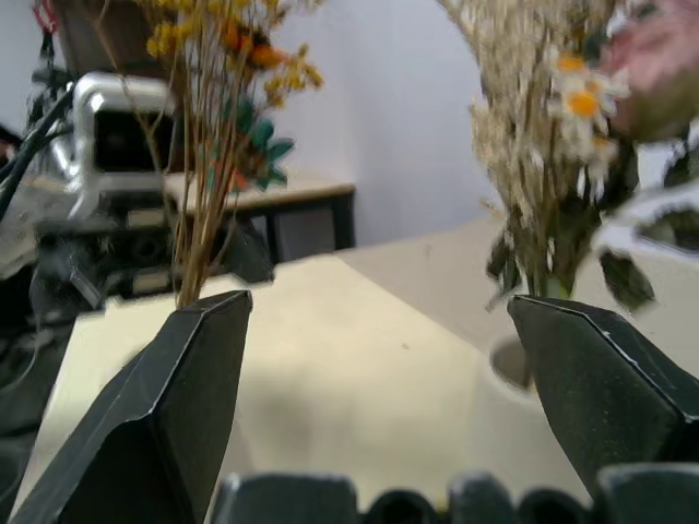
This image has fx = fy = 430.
pixel 630,378 z distance from camera	64 millimeters
pixel 615,87 observed depth	132 millimeters
pixel 630,81 z distance from camera	133 millimeters
pixel 264,257 distance from lens	217 millimeters
